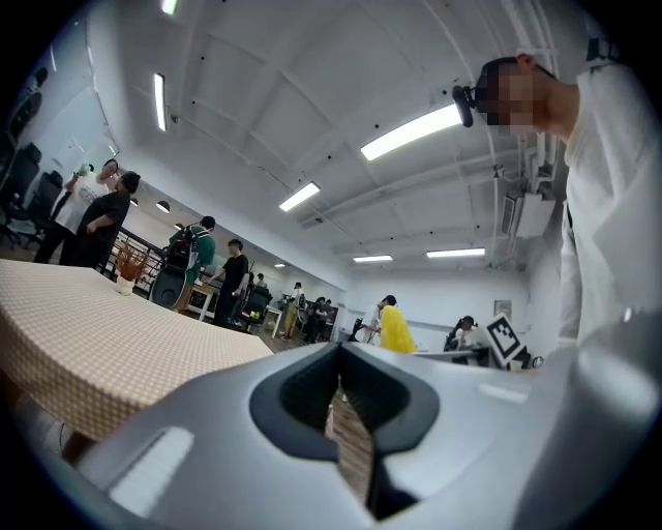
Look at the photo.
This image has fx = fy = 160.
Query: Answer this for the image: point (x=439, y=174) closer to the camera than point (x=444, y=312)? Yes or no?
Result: yes
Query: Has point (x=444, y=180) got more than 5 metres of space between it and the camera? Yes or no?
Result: no
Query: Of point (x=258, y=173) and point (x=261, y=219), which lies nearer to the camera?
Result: point (x=258, y=173)
